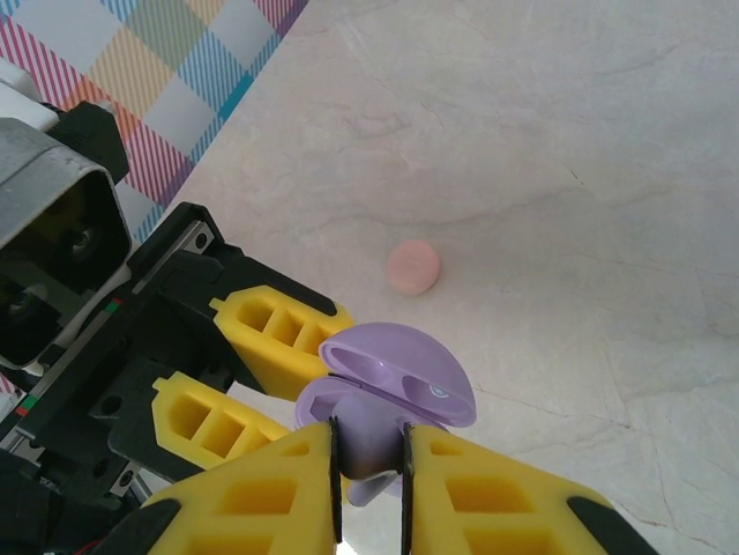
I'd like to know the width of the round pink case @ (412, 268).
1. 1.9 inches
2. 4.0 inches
1
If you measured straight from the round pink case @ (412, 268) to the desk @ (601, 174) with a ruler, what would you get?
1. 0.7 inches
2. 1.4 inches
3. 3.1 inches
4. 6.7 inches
4
